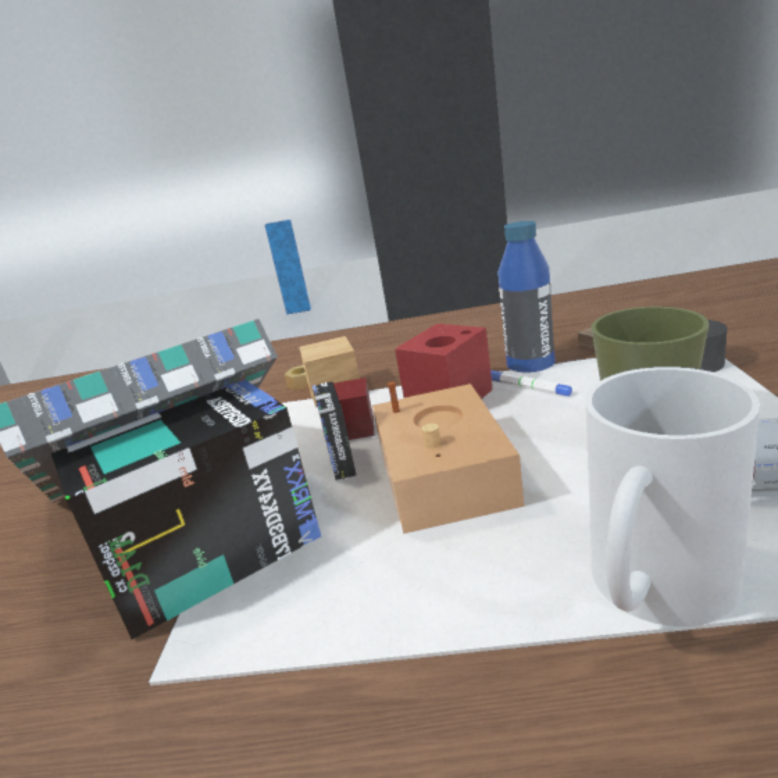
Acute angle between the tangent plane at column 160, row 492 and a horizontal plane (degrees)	90
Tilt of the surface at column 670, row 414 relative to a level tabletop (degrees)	90
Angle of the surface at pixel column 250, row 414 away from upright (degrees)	88
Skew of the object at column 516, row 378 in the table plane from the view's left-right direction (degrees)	45
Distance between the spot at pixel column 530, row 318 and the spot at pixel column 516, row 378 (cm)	6.2
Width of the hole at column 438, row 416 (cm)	4.0
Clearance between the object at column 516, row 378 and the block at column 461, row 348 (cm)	1.4
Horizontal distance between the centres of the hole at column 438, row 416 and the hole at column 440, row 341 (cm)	10.7
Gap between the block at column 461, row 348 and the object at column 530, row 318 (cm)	4.6
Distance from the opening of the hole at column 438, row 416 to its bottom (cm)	0.5
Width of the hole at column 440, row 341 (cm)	2.9
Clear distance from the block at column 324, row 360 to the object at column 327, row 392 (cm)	10.3
